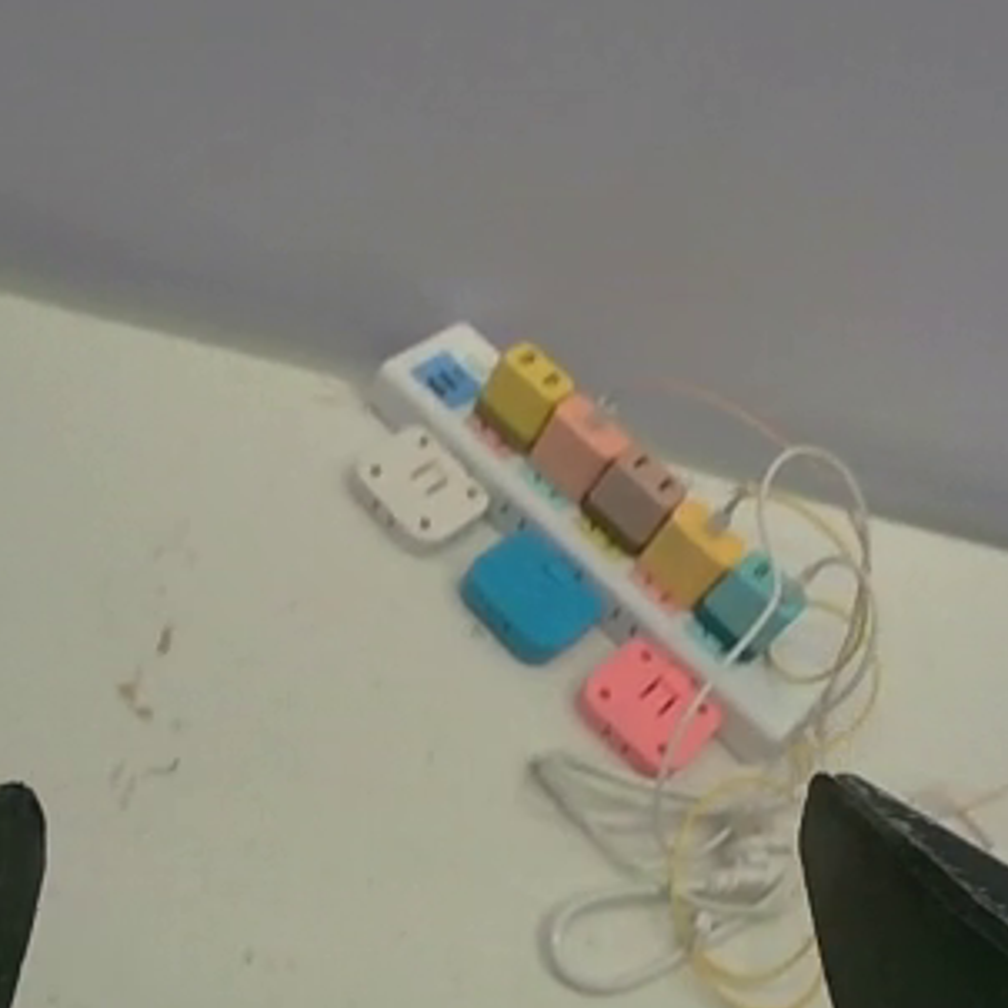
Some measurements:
the white plug at (412, 485) breadth (millimetres): 67
the white plug at (412, 485) z-depth (millimetres): 711
